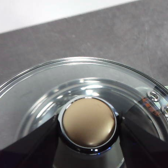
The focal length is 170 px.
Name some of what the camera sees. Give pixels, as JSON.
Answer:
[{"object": "glass lid", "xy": [27, 91]}]

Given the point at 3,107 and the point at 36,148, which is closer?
the point at 36,148

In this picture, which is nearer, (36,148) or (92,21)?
(36,148)

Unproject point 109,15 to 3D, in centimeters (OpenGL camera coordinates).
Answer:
(11.5, 30.5, -73.9)

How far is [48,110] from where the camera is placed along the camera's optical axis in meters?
0.17

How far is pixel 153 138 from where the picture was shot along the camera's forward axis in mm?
89

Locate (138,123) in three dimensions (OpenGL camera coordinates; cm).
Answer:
(5.3, -3.8, -16.1)

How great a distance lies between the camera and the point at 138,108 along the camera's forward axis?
0.17 meters

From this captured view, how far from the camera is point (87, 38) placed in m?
0.63

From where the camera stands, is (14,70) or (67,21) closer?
(14,70)

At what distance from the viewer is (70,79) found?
187mm

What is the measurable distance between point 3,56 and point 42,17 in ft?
0.73

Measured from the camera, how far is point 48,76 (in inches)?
7.36

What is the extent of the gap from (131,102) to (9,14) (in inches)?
22.92

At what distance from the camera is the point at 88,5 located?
723mm

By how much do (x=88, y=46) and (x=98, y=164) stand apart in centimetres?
52.1

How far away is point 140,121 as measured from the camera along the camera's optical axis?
162mm

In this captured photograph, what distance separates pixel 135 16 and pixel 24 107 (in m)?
0.71
